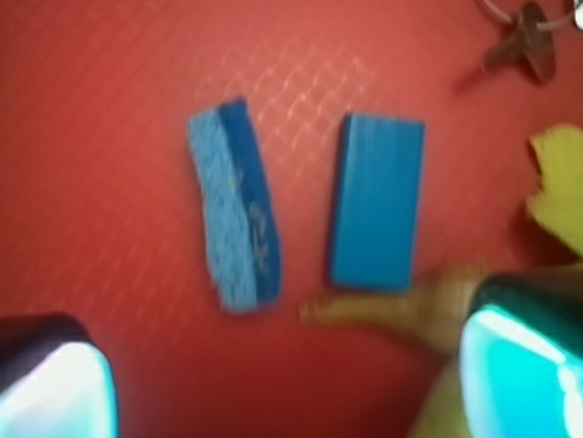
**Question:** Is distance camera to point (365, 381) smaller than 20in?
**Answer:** yep

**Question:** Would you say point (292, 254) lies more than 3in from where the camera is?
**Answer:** yep

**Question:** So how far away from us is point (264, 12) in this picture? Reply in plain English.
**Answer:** I'd estimate 7.2in.

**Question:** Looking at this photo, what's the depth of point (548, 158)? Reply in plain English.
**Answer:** Approximately 7.3in.

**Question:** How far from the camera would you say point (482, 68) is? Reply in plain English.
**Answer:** It's 7.4in away.

